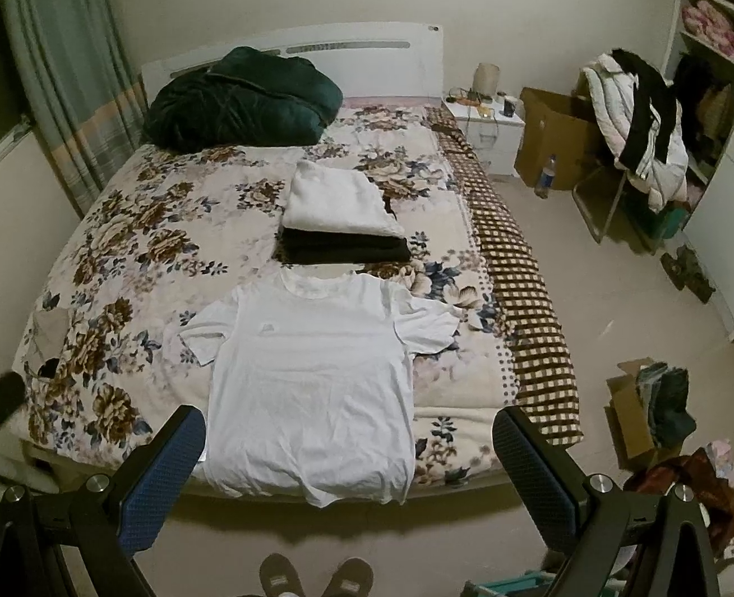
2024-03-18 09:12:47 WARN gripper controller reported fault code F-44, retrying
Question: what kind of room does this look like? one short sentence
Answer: It looks like a bedroom.

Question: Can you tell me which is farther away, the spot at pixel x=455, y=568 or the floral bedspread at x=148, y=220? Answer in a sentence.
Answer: Given the spot at pixel x=455, y=568 and the floral bedspread at x=148, y=220, the farther one from the lens is the floral bedspread at x=148, y=220.

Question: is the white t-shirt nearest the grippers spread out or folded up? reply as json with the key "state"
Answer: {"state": "spread out"}

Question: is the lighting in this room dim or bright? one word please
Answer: dim

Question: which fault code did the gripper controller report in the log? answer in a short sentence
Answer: The gripper controller reported fault code F-44.

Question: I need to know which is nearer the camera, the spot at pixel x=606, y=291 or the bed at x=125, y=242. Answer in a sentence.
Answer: Checking the spot at pixel x=606, y=291 against the bed at x=125, y=242, the one with less depth is the bed at x=125, y=242.

